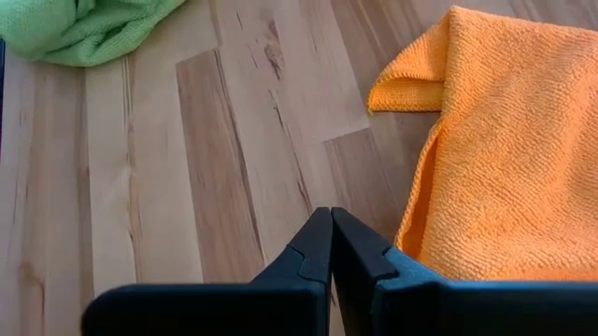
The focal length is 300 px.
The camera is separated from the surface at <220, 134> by nine inches.
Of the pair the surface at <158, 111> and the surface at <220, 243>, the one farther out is the surface at <158, 111>.
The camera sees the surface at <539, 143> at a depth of six inches.
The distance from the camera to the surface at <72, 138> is ten inches.
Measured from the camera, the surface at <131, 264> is nine inches away.
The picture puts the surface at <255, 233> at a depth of eight inches.
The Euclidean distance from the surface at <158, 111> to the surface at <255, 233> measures five inches.
